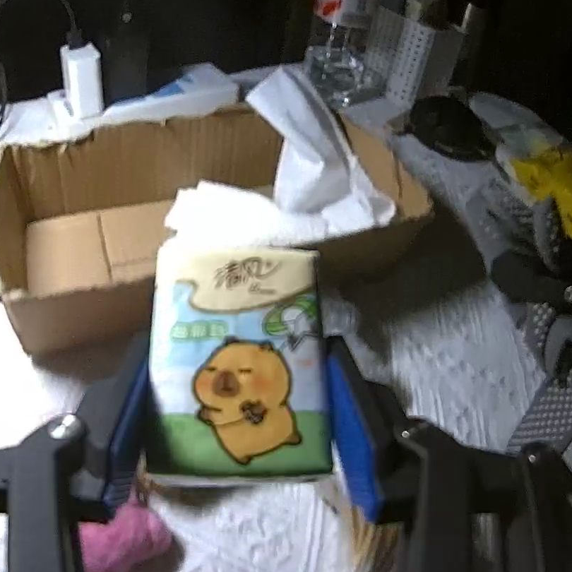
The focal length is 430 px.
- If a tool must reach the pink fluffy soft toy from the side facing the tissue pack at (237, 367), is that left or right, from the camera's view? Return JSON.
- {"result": "right"}
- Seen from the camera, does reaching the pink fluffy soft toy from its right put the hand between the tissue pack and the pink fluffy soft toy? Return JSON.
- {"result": "yes"}
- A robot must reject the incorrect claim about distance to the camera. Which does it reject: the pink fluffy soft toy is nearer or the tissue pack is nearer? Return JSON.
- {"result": "the pink fluffy soft toy is nearer"}
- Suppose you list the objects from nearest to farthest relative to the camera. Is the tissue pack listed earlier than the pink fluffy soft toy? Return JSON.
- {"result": "yes"}
